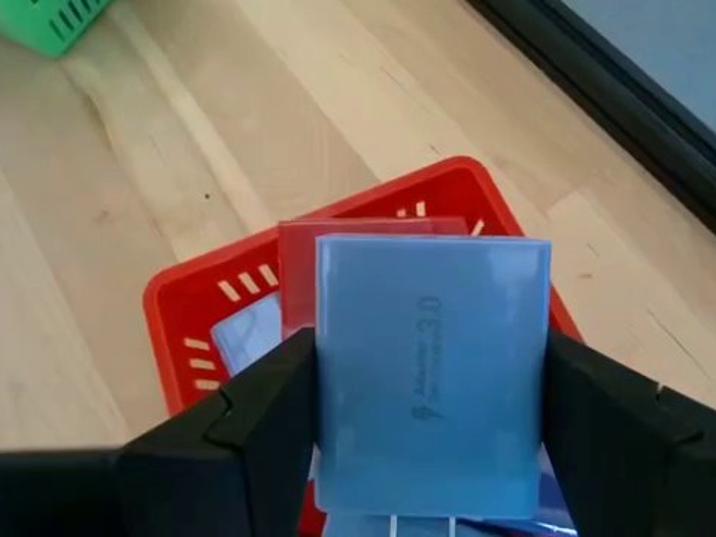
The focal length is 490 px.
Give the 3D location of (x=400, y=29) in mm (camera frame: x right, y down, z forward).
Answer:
(22, -124, 249)

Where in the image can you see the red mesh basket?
(208, 351)

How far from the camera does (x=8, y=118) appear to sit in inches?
9.91

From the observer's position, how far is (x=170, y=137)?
0.239m

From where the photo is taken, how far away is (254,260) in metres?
0.156

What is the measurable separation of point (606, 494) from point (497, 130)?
0.183m

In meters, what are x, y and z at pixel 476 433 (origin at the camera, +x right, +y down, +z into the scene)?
(0.022, 0.031, 0.090)

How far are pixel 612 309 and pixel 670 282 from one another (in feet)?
0.091

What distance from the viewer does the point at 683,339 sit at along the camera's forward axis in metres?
0.184

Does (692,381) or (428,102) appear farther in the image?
(428,102)

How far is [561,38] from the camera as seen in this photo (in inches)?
8.72

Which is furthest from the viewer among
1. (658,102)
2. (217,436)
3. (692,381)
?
(658,102)

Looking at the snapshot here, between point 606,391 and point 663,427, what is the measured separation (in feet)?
0.037

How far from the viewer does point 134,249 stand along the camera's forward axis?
221 millimetres

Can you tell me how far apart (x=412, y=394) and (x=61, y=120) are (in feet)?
0.800

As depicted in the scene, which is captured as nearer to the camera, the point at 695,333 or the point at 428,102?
the point at 695,333

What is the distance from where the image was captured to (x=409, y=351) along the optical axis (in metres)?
0.091

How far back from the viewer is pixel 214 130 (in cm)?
23.8
